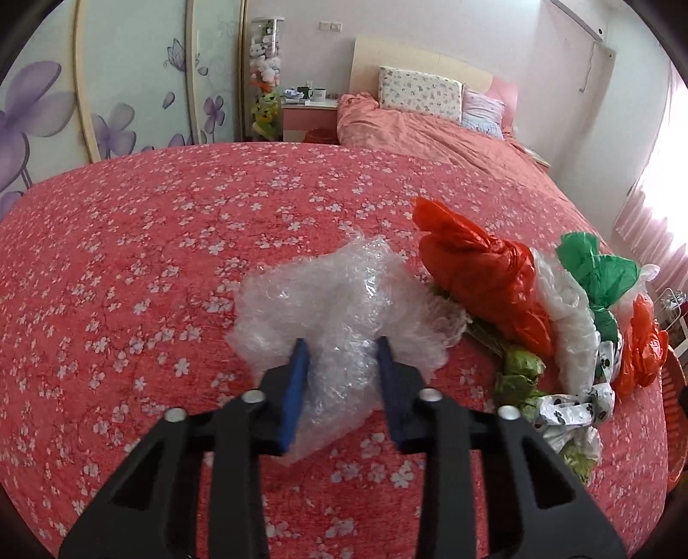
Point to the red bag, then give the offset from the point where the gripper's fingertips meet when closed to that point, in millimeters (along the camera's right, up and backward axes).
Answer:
(482,276), offset (73, 37, 5)

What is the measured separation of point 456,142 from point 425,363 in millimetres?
1648

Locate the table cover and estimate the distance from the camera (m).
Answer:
[130,258], 0.161 m

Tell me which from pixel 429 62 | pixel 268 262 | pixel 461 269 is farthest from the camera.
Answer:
pixel 429 62

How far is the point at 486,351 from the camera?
0.147m

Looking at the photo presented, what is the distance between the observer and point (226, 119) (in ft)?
5.271

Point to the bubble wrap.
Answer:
(339, 302)

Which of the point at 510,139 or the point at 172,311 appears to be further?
the point at 510,139

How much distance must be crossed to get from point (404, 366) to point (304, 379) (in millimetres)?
40

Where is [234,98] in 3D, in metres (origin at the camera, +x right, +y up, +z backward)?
(-0.862, 1.443, -1.616)

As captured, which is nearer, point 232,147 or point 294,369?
point 294,369

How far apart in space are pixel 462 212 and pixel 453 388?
0.196m

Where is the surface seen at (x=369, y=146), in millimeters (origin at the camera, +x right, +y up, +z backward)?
(119, 597, -1075)

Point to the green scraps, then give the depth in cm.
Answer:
[518, 371], 12.1 cm

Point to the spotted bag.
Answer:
(568, 413)

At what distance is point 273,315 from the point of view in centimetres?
13.0

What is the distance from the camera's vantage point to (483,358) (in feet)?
0.473

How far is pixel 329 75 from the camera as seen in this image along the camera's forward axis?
1670mm

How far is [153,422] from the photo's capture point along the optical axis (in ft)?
0.309

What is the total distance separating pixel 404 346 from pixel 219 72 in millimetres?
2021

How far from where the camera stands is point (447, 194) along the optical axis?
279 mm

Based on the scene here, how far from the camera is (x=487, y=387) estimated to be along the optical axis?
0.131m
